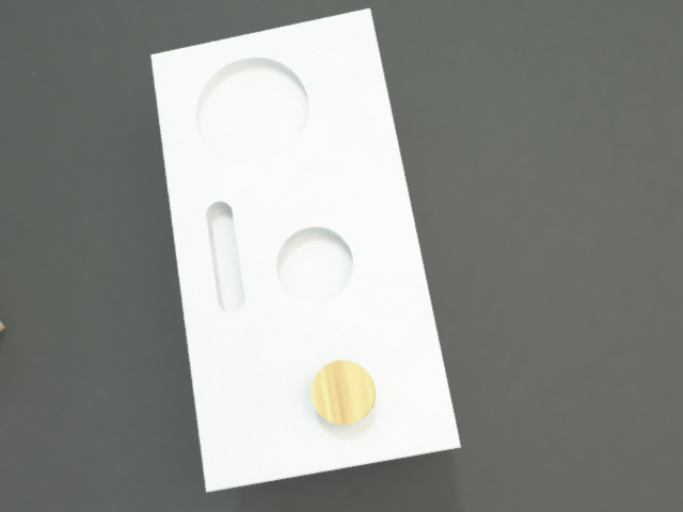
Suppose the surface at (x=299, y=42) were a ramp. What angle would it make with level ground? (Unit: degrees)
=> 0
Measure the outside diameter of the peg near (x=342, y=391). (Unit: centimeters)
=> 2
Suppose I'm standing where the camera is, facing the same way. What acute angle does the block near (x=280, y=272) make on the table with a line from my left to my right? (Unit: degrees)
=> 80
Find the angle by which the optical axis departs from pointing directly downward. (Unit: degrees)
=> 13
